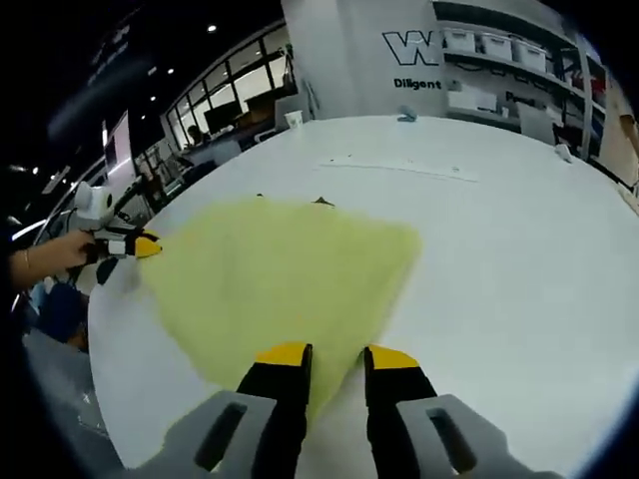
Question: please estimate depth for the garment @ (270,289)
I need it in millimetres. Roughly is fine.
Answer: I'd say 171 mm.

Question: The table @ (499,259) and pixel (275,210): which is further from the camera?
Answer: Pixel (275,210) is the farther one.

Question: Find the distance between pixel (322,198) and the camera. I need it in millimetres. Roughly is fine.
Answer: Pixel (322,198) sits about 281 mm away.

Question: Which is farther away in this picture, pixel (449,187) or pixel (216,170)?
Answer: I'd go with pixel (216,170).

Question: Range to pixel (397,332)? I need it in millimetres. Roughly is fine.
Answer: 131 mm or so.

